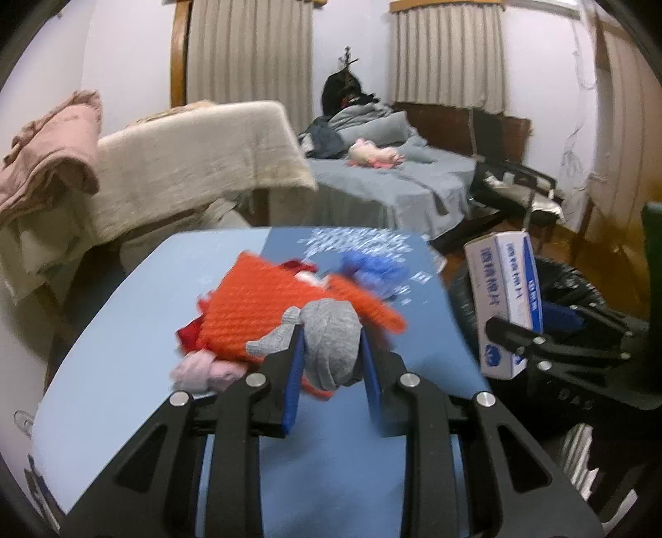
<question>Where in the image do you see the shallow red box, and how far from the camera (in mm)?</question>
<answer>Shallow red box not found</answer>
<question>Locate a blue table with one point.</question>
<answer>column 124, row 339</answer>
<question>Give the pixel coordinates of a bundled grey sock.</question>
<answer>column 331, row 344</answer>
